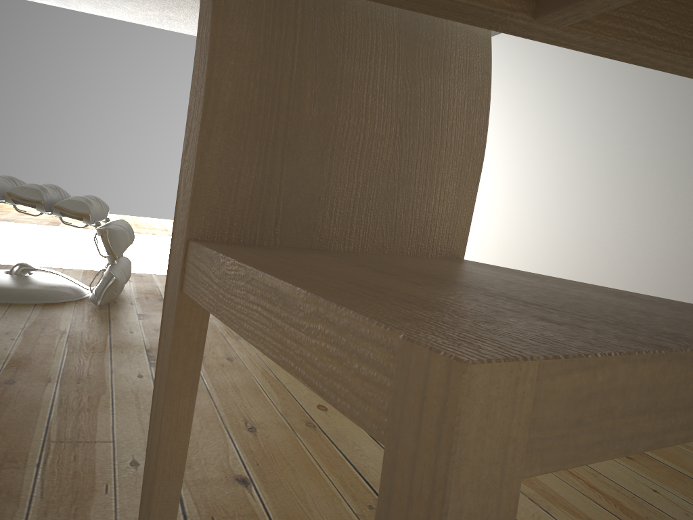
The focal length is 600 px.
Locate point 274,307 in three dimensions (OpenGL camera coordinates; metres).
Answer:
(-0.04, -0.04, -0.37)

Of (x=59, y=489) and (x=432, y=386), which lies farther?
(x=59, y=489)

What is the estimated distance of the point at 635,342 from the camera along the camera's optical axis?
0.30 m

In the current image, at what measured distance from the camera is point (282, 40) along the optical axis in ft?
1.88

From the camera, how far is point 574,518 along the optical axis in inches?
40.5

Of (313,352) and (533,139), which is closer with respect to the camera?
(313,352)

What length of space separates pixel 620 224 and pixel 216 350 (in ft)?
12.3

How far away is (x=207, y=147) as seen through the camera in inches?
21.5

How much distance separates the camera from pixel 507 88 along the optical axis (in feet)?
20.0

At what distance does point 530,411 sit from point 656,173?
184 inches

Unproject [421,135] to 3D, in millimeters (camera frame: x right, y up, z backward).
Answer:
(84, 119, -672)

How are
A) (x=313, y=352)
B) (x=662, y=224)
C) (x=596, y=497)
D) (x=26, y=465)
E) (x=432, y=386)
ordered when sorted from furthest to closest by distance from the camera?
1. (x=662, y=224)
2. (x=596, y=497)
3. (x=26, y=465)
4. (x=313, y=352)
5. (x=432, y=386)

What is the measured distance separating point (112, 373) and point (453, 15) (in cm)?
135

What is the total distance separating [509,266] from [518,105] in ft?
5.17

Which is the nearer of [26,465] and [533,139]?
[26,465]

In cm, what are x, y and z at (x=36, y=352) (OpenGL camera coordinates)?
(-82, -29, -159)

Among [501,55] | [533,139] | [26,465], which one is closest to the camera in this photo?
[26,465]

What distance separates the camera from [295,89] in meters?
0.58

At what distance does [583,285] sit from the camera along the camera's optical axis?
579 mm

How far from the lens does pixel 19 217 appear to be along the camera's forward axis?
5674 millimetres

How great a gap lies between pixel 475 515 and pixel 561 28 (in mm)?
335

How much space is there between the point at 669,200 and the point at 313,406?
3.70m

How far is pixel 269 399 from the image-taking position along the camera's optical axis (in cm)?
144
